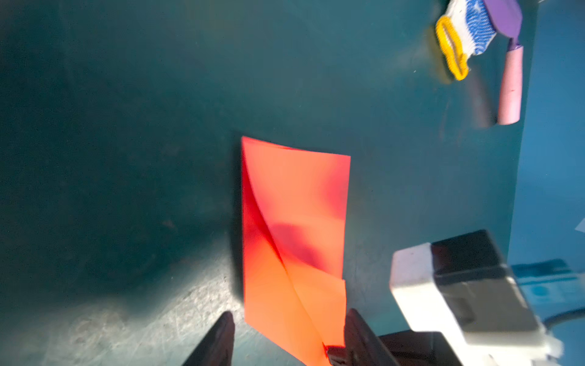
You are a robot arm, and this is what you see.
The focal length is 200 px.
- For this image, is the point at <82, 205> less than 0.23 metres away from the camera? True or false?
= true
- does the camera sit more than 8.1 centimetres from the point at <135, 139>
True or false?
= true
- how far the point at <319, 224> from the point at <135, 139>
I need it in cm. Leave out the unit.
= 13.3
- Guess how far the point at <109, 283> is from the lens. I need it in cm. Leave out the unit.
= 10.5
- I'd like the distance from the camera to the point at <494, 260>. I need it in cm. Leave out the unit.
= 8.2
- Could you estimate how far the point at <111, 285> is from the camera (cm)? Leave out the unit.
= 10.6
